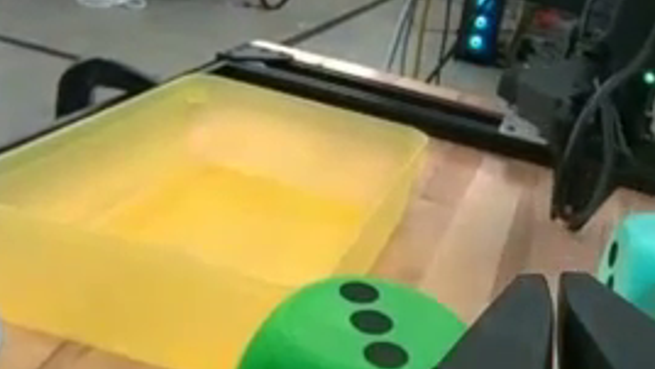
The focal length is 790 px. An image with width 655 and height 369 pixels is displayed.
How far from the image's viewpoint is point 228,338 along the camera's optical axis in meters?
0.37

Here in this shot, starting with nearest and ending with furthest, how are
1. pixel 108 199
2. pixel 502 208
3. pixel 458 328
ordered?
pixel 458 328, pixel 108 199, pixel 502 208

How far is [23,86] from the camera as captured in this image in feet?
10.58

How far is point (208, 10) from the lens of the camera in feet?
15.50

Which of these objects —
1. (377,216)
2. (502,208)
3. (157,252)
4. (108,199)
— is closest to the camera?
(157,252)

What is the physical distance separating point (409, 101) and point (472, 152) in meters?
0.11

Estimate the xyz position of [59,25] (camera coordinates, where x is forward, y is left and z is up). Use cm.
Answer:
(401.1, 122.6, 75.2)

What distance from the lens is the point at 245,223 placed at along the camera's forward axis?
0.54 m

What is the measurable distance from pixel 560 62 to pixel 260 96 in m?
0.22

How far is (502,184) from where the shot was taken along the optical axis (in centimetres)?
67.2

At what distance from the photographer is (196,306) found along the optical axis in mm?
371

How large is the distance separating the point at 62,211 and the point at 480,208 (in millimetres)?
301

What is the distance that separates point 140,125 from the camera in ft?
1.82

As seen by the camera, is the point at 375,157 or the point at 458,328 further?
the point at 375,157

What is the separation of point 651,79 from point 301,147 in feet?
0.85

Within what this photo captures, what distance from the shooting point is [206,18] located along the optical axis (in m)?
4.55

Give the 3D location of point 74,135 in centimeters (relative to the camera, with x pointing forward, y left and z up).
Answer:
(48.8, 14.1, 2.8)

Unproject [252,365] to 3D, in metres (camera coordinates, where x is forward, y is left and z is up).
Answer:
(0.301, 0.025, -0.066)

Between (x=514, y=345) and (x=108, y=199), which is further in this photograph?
(x=108, y=199)

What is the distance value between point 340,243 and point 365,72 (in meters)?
0.41

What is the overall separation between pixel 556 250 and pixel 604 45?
0.16 meters

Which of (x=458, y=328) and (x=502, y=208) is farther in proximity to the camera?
(x=502, y=208)

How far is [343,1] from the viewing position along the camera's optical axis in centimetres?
501.7
